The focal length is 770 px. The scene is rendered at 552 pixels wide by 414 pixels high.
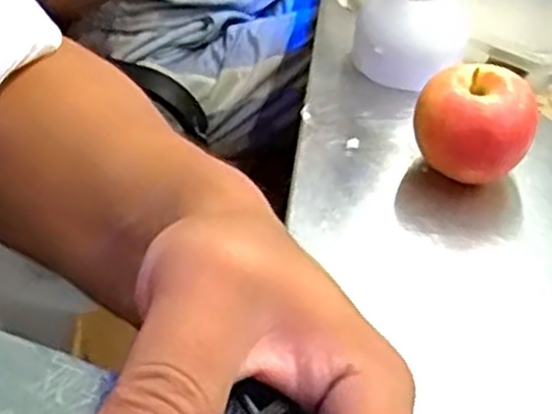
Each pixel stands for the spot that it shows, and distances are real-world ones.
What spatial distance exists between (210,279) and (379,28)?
43.7cm

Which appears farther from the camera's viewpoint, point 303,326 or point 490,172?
point 490,172

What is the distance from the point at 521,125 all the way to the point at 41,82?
28.0 centimetres

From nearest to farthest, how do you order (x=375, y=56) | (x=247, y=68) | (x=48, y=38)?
(x=48, y=38)
(x=375, y=56)
(x=247, y=68)

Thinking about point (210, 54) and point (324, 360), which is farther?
point (210, 54)

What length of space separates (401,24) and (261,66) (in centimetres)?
35.3

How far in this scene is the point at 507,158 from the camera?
0.47m

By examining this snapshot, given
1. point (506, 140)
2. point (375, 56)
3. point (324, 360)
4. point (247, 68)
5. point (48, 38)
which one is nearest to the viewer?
point (324, 360)

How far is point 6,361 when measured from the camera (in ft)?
0.67

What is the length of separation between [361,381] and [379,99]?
1.338 ft

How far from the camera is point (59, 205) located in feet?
1.06

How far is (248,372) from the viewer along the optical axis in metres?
0.19

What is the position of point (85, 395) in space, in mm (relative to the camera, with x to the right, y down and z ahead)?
(-48, 47, 199)

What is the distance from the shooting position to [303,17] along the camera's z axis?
0.95 metres

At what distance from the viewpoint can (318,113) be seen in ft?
1.81

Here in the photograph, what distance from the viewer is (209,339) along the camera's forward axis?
0.586 feet

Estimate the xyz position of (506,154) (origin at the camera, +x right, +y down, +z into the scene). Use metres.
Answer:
(0.143, -0.033, 0.469)

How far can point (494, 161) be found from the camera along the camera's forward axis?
1.554 ft

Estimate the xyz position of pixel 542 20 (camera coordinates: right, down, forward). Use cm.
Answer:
(21.3, -14.9, 59.5)

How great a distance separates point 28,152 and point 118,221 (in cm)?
8.4

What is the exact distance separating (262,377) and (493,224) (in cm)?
31.7

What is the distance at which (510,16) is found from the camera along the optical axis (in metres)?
0.61
